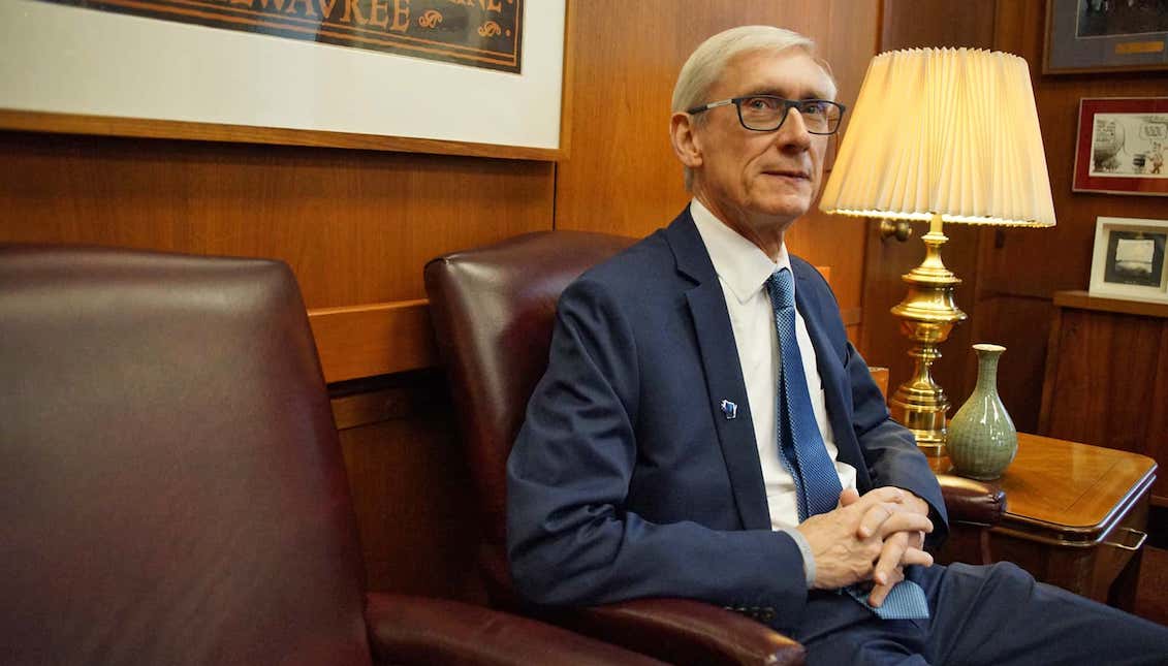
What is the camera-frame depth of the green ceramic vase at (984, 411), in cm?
210.4
